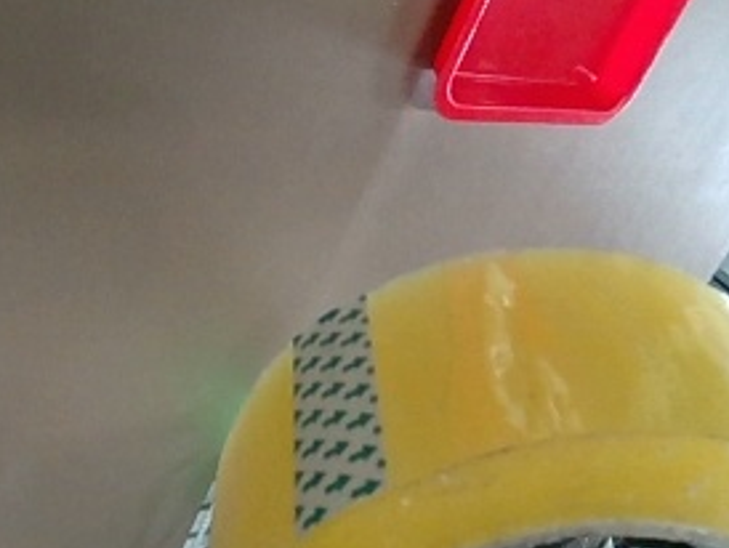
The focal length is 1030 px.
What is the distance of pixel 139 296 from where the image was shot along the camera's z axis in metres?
0.737

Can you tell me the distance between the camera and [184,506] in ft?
3.140

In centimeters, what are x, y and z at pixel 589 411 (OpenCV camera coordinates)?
(2.7, 1.6, 12.3)

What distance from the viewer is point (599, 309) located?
14.0cm

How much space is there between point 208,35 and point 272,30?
0.158 feet

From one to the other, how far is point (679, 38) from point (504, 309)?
93.9cm

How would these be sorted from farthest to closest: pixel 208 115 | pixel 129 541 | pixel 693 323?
pixel 129 541 → pixel 208 115 → pixel 693 323

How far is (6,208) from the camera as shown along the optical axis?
24.08 inches

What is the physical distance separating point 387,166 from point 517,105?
12.4cm

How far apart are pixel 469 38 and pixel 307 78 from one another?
0.135 metres

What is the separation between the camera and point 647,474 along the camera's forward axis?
0.122 meters

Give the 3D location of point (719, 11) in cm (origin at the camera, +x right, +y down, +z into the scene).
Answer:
(34.6, -25.5, 103.2)

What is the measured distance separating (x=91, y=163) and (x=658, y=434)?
0.559 m

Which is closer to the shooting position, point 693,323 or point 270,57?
point 693,323

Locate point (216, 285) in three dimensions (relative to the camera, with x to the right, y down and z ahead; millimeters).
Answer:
(-113, 10, 786)

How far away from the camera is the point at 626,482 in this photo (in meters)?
0.122

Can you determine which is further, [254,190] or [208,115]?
[254,190]

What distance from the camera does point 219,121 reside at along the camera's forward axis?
682 millimetres

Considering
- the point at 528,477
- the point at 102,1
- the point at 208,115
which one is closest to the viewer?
the point at 528,477

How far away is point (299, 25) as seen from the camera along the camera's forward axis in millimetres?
677

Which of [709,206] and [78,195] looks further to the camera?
[709,206]

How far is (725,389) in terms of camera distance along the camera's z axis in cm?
13.0
